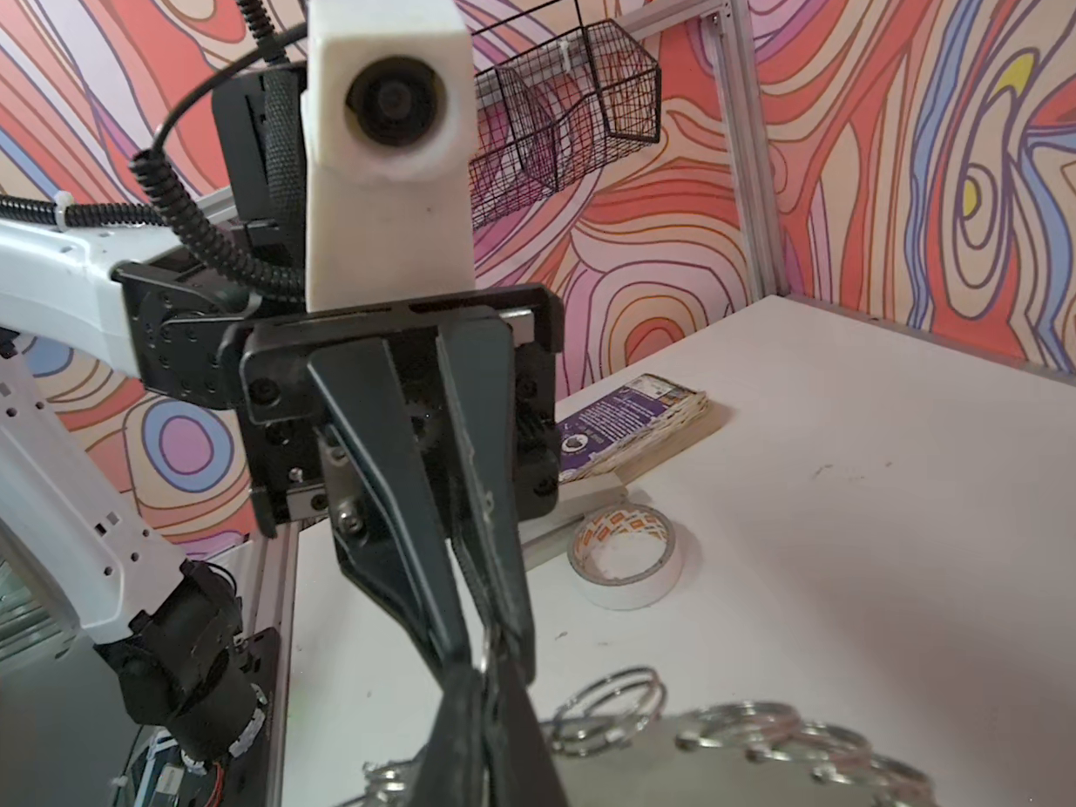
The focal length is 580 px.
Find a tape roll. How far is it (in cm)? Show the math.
Position in the image: (622, 553)
Opposite edges: (604, 510), (646, 606)
Apparent size = √((646 - 604)² + (606 - 510)²) = 105 px
Physical size ≈ 9.2 cm
Distance = focal length · physical size / apparent size = 580 · 9.2 / 105 = 50.8 cm
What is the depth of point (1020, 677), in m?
0.326
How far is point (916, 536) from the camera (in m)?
0.423
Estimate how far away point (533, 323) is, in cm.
18.2
